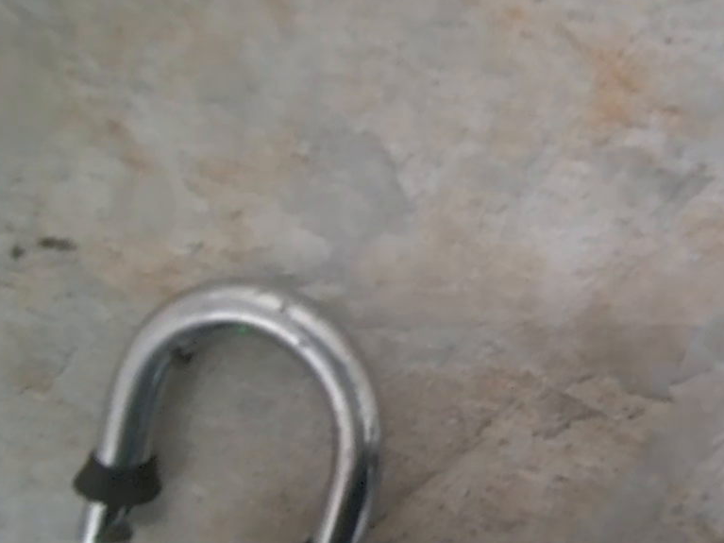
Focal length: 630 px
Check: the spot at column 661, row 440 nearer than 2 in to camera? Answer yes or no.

No.

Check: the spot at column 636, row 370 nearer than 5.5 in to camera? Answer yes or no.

Yes.

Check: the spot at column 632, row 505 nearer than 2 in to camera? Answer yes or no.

No.

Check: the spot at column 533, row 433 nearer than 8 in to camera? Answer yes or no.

Yes.

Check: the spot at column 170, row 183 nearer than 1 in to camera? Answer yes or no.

No.

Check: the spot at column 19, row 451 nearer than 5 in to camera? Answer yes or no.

Yes.

